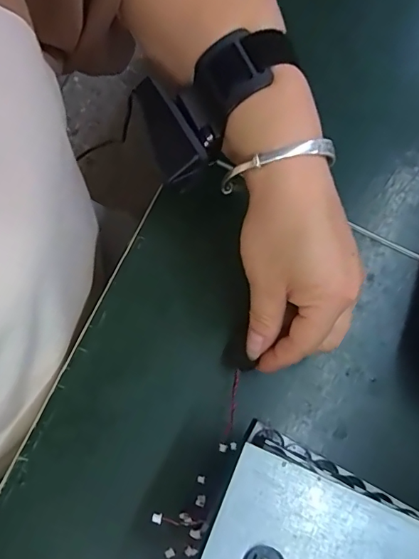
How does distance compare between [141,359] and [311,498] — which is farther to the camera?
[141,359]

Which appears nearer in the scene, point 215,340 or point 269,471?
point 269,471

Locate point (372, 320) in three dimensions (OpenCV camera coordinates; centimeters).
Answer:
(11.2, 3.1, 31.9)

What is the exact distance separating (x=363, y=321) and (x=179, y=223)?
146 mm

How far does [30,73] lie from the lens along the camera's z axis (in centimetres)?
21.3

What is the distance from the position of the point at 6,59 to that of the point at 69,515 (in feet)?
0.829

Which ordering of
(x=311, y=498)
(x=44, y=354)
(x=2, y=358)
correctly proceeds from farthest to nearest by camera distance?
(x=44, y=354), (x=2, y=358), (x=311, y=498)

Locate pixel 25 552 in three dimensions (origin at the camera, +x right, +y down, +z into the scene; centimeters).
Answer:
(-11.6, 17.2, 26.3)

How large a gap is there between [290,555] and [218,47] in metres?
0.261

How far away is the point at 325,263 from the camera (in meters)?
0.240

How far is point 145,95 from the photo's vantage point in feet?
0.953

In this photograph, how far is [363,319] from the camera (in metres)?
0.318

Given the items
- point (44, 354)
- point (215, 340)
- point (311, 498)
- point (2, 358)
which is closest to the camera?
point (311, 498)

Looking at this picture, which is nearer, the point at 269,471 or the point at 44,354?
the point at 269,471

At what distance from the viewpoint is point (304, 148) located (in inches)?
9.89

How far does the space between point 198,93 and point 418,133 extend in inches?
7.27

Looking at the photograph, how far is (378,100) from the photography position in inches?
14.94

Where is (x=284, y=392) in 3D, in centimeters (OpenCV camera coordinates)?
(5.1, 7.8, 30.5)

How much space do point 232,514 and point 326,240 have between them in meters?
0.144

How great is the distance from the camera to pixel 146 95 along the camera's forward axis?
291 mm

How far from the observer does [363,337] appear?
31.4cm

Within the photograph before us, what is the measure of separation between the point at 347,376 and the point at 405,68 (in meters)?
0.249

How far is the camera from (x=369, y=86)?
386mm
